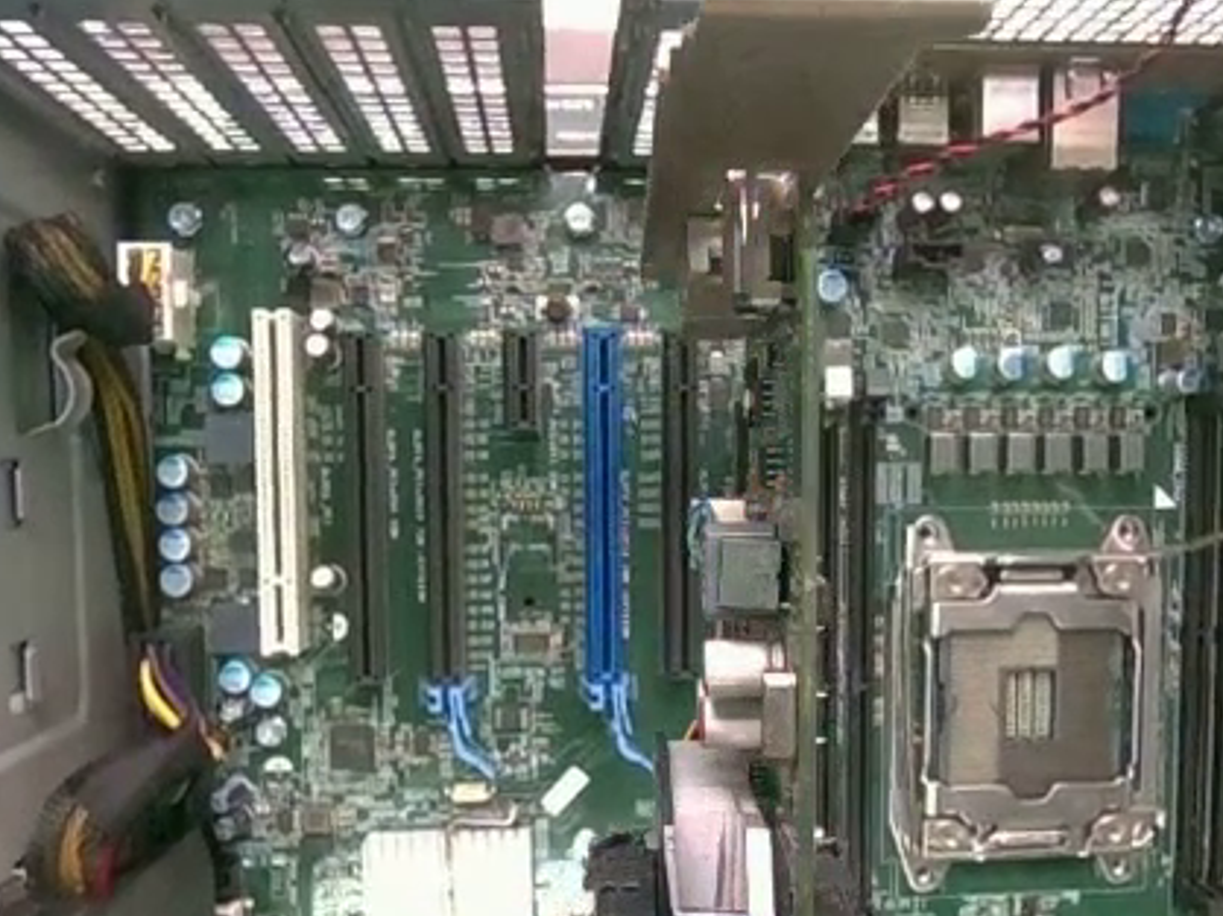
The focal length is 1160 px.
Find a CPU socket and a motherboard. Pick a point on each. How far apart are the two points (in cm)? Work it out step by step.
CPU socket: pixel (1019, 651), depth: about 31.2 cm
Motherboard: pixel (466, 481), depth: about 30.1 cm
Offset across the image: about 15.5 cm
Depth offset = 31.2 - 30.1 = 1.1 cm
Total distance = sqrt(offset across the image^2 + depth offset^2) = sqrt(15.5^2 + 1.1^2) = 15.5 cm
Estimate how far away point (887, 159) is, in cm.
29.9
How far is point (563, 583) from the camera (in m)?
0.305
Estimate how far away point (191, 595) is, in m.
0.296
